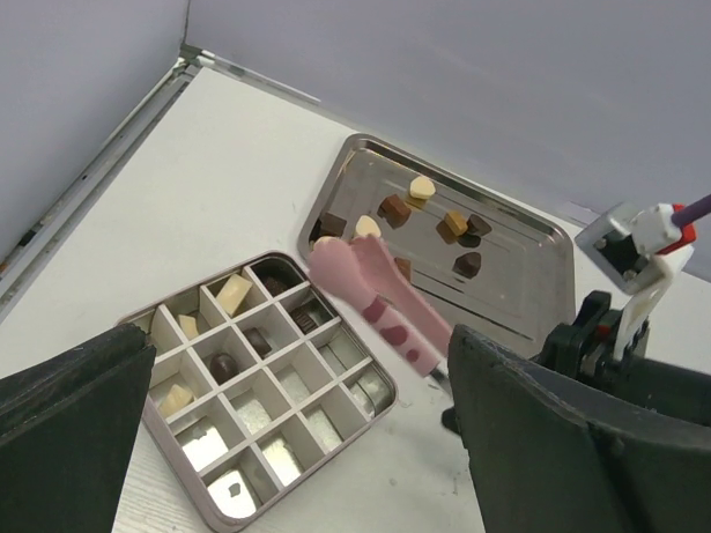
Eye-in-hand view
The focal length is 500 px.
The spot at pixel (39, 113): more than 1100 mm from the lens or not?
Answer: nope
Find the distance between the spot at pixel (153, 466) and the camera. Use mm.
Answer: about 373 mm
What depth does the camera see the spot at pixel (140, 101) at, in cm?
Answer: about 65 cm
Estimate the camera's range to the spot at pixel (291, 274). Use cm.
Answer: about 47 cm
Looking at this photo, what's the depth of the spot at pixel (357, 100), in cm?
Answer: about 74 cm
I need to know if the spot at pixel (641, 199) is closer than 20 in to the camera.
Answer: nope
